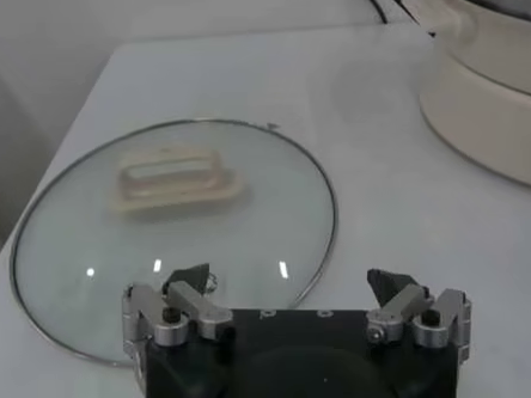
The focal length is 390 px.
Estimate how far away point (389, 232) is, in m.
0.335
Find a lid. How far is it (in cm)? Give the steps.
Location: (199, 193)
Opposite edges: (13, 286), (328, 180)
Apparent size = √((328 - 13)² + (286 - 180)²) = 332 px
Physical size ≈ 27.7 cm
Depth = focal length × physical size / apparent size = 390 × 27.7 / 332 = 32.5 cm
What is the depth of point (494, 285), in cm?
29.2
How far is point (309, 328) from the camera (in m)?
0.152
